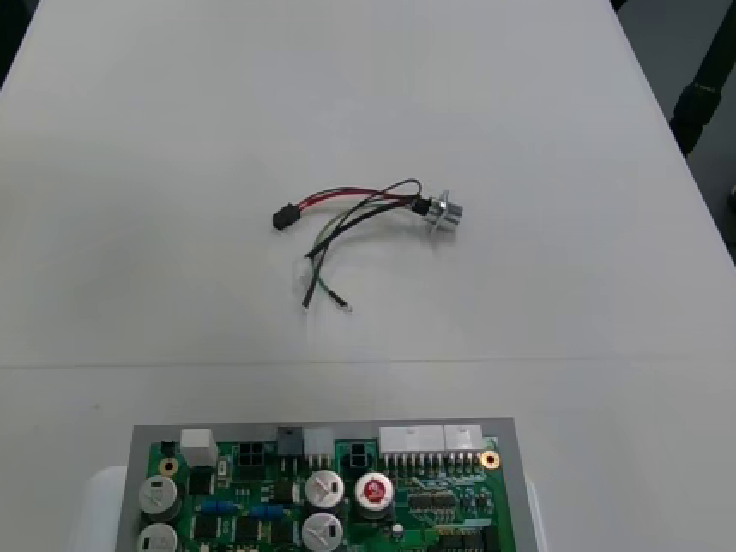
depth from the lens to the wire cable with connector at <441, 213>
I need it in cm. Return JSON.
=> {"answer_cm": 59.7}
